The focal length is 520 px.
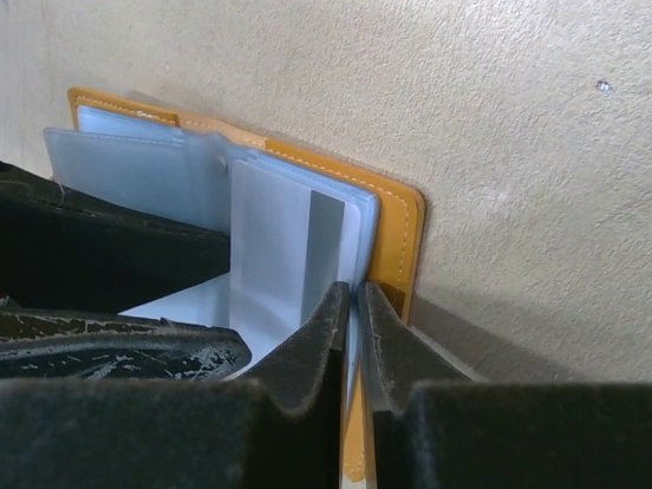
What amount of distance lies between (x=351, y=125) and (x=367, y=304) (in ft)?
0.167

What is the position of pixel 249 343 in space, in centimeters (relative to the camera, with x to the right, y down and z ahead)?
(-2.9, 3.7, 19.8)

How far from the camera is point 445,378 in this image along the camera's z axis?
7.8 cm

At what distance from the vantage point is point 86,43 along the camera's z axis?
0.745ft

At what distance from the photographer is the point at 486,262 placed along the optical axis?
125 mm

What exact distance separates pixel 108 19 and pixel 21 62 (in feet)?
0.337

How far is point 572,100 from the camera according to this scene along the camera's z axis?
0.100m

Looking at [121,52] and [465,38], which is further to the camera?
[121,52]

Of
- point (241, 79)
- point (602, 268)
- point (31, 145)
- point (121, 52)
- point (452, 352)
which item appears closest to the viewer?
point (602, 268)

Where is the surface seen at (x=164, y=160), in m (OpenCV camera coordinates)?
(-0.057, -0.030, 0.185)

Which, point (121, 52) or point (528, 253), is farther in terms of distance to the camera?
point (121, 52)

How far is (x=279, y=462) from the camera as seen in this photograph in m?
0.045

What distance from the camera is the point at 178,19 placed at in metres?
0.179

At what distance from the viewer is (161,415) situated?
0.034 m

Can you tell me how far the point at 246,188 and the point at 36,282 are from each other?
77 mm

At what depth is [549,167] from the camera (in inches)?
4.22

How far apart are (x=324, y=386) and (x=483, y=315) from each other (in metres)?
0.068

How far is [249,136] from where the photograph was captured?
16.9 cm

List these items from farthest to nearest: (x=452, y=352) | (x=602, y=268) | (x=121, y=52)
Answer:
1. (x=121, y=52)
2. (x=452, y=352)
3. (x=602, y=268)

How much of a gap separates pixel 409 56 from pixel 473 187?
0.035 m

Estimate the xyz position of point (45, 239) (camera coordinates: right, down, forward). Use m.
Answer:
(-0.088, -0.002, 0.167)

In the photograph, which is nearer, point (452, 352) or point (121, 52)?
point (452, 352)
